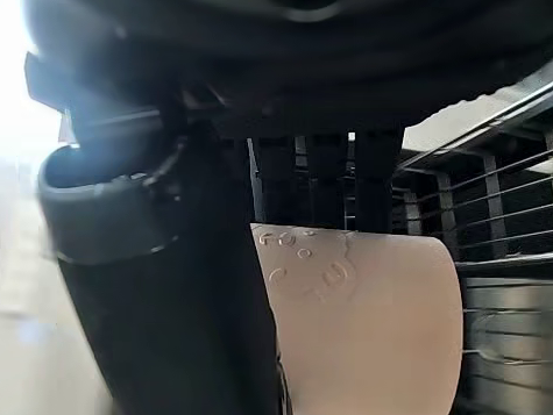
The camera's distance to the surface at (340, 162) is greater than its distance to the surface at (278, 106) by 6.7 cm.
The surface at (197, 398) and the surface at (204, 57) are 5.7 cm apart.
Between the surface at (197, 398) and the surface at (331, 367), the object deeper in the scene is the surface at (331, 367).
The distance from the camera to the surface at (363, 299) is 10.3 cm.
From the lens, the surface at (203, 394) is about 6.2 cm away.
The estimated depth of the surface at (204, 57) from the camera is 5.2 cm.
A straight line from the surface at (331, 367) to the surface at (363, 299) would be 2.2 cm long.
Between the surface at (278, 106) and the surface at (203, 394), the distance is 5.3 cm.
